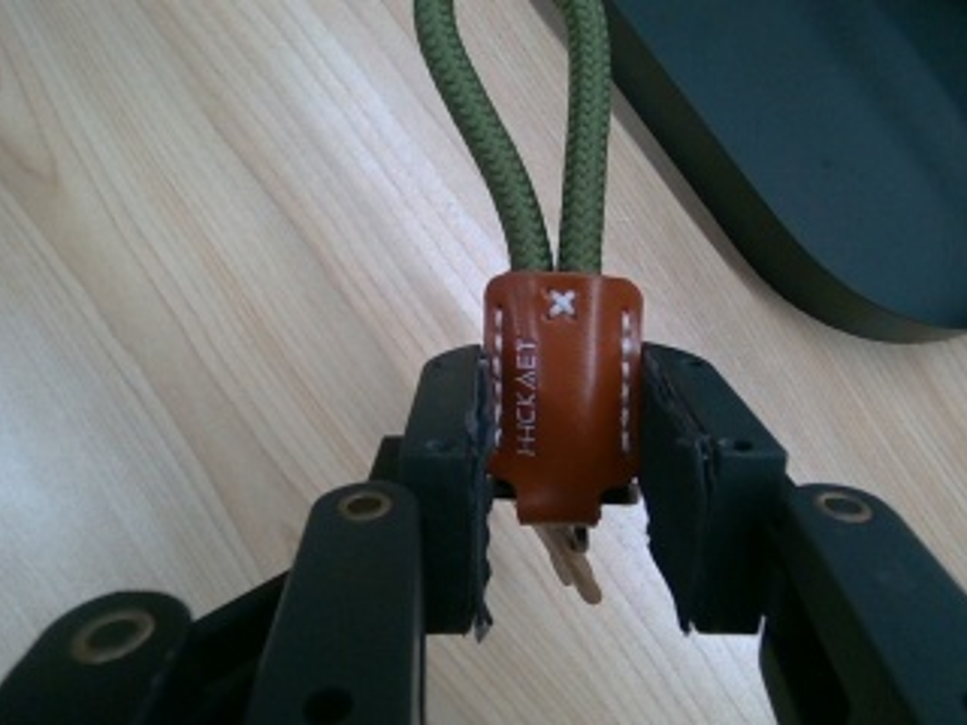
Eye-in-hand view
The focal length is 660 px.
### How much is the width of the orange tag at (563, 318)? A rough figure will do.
About 2 cm.

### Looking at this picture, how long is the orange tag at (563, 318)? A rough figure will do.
About 4 cm.

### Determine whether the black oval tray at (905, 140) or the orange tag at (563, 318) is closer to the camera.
The orange tag.

